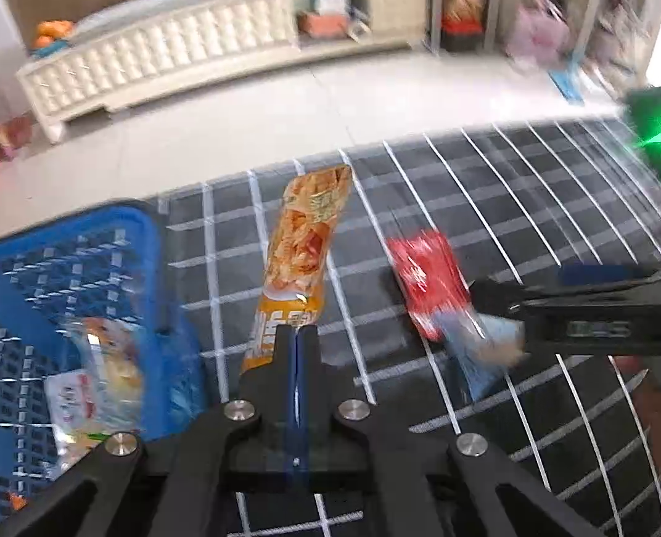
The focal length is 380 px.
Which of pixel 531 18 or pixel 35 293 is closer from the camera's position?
pixel 35 293

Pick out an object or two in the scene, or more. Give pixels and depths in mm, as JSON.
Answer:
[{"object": "white grid", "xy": [504, 190], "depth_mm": 361}, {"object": "long orange snack packet", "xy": [303, 247], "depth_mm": 142}]

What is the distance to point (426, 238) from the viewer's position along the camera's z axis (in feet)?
1.062

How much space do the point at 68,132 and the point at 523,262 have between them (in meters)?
1.742

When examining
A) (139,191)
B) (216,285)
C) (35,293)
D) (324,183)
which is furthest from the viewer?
(139,191)

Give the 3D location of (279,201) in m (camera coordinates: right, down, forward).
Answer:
(-0.050, -0.066, 0.368)

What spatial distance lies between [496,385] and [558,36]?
5.734 ft

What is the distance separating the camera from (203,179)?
1042mm

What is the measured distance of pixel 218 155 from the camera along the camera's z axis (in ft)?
3.612

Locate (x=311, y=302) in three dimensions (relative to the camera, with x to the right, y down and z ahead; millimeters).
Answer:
(-7, 13, 139)

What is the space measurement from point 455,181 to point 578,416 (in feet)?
0.844

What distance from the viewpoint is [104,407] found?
0.197 m

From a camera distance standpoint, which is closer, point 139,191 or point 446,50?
point 139,191

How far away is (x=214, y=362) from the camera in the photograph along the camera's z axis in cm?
27.5

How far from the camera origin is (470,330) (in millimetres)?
257

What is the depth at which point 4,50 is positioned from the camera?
3.439 ft

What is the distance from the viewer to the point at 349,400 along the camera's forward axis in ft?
0.287

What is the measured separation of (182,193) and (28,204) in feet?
3.840
